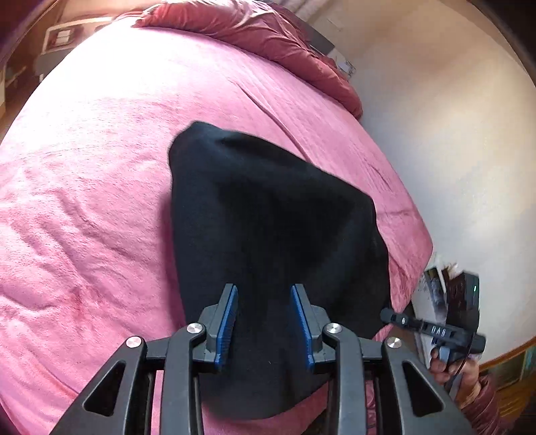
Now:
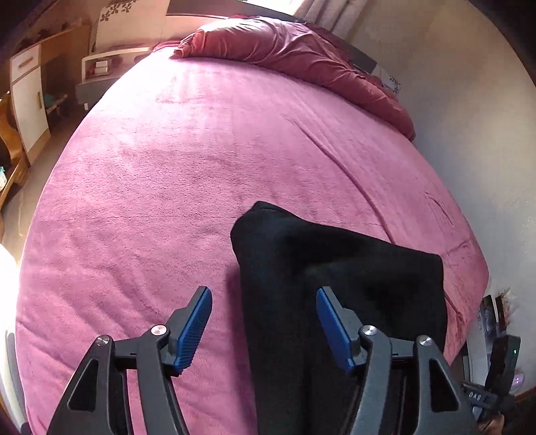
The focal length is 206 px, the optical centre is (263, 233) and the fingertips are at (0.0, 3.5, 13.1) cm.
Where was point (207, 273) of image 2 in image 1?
[141, 190]
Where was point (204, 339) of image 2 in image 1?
[134, 250]
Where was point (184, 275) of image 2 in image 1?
[120, 191]
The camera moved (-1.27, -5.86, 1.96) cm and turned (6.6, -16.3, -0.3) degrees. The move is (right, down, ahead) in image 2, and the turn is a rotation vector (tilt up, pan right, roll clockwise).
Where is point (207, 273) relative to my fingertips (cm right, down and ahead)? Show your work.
Match in image 1: (141, 190)
Lens distortion: too large to triangulate
Depth by eye ~ 18.1 cm
Right of the camera ~ -5.1 cm
Down from the camera ~ 3.6 cm
Offset = (right, down, depth) - fingertips = (-5.1, 3.6, 18.1) - (0.0, 3.5, 13.1) = (-5.1, 0.1, 5.0) cm
Is that point where the fingertips would close? no
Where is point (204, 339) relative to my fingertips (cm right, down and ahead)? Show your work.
Match in image 1: (134, 250)
Lens distortion: too large to triangulate
Depth by eye ~ 14.9 cm
Right of the camera ~ -4.9 cm
Down from the camera ~ 8.7 cm
Offset = (right, down, depth) - fingertips = (-4.9, 8.7, 14.9) - (0.0, 3.5, 13.1) = (-4.9, 5.2, 1.8) cm
Is that point where the fingertips would close? no
